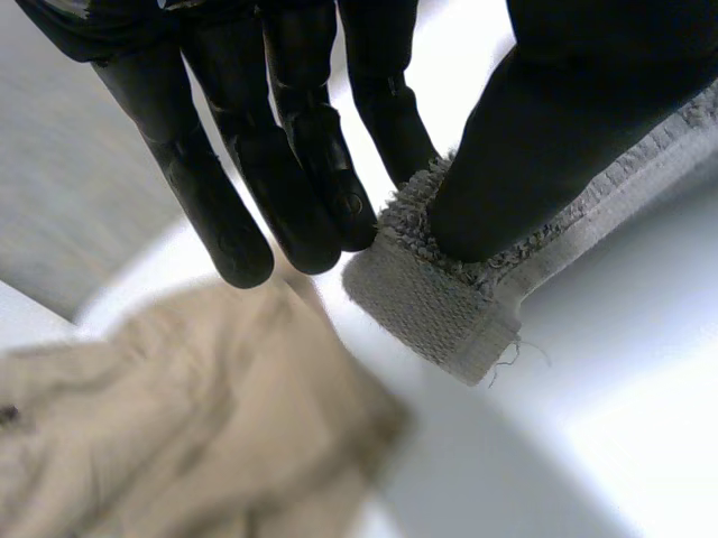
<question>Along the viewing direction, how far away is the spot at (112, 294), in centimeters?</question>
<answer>68.0 centimeters</answer>
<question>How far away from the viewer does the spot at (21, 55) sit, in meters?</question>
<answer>0.541 meters</answer>
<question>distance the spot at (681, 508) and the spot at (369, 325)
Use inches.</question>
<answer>8.0 inches</answer>
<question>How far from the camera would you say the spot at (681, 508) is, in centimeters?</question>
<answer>17.8 centimeters</answer>
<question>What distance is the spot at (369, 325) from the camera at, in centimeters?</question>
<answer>32.7 centimeters</answer>
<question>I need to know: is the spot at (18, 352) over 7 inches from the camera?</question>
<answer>yes</answer>
